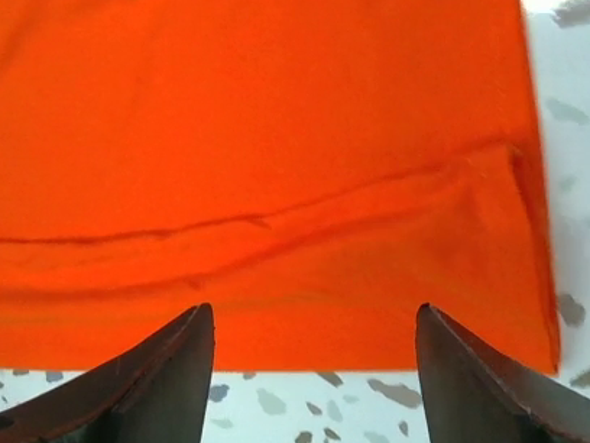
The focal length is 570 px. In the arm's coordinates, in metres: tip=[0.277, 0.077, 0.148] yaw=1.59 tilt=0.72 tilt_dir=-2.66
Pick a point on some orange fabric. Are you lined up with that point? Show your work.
Orange fabric: pixel (130, 107)
Going straight down, the gripper lands at: (419, 222)
Offset right in the image ≈ -0.162 m
Offset up in the image ≈ 0.053 m
Image right, in the arm's axes = (cos(yaw), sin(yaw)) = (cos(1.59), sin(1.59)) = (-0.019, 1.000)
Image up, in the arm's axes = (-sin(yaw), cos(yaw)) = (-1.000, -0.019)
Move = offset right * image right + offset up * image up = -0.162 * (-0.019, 1.000) + 0.053 * (-1.000, -0.019) = (-0.050, -0.163) m
Target = tip + move = (0.277, 0.077) + (-0.050, -0.163) = (0.227, -0.086) m
Length of the move = sqrt((-0.050)^2 + (-0.163)^2) = 0.170 m
Lined up (within 0.02 m)? 0.170 >= 0.02, so no
